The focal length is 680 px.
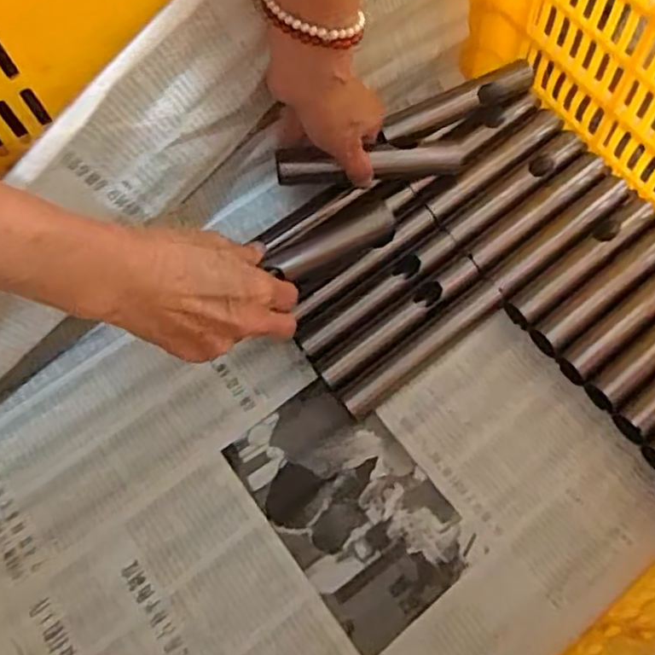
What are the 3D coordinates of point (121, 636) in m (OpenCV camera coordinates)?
(-0.121, 0.182, 0.448)

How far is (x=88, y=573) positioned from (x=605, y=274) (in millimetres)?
402

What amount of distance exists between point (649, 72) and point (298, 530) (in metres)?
0.38

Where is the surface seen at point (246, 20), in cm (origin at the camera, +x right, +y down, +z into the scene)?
(-4.7, -18.2, 38.9)

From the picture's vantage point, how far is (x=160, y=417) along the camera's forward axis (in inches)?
19.55

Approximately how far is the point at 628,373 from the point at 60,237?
0.36 metres

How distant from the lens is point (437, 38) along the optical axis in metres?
0.52

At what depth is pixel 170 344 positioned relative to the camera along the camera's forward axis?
0.40 metres

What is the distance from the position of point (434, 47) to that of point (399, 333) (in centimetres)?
23.7

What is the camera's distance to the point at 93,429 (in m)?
0.49

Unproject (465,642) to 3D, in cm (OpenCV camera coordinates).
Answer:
(8.4, 18.5, 42.9)

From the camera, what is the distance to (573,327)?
47.7 centimetres

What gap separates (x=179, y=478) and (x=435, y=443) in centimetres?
17.4

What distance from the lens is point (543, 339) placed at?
1.569 ft

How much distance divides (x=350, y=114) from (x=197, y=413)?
0.761 ft

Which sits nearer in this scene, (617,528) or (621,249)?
(617,528)

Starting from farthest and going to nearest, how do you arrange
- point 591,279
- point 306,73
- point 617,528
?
1. point 591,279
2. point 617,528
3. point 306,73

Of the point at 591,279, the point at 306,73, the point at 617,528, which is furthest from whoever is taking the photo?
the point at 591,279

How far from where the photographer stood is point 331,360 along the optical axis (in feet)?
1.59

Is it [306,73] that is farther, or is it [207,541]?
[207,541]

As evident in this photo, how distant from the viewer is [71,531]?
1.557 ft

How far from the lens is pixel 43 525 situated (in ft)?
1.56

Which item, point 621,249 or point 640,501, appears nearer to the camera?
point 640,501
